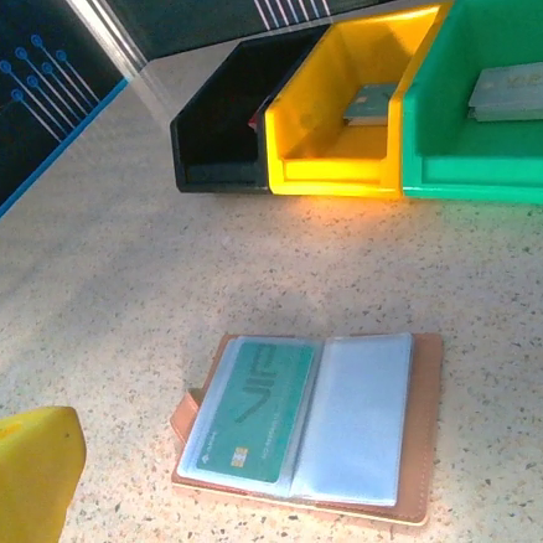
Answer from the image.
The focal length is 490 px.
Pushing the card holder seen at column 408, row 511 from its left side in the image, would it travel toward the middle or the edge of the photo?
=> the edge
To get the card holder seen at column 408, row 511 more centred, should the arm rotate the camera a bit right?
=> yes
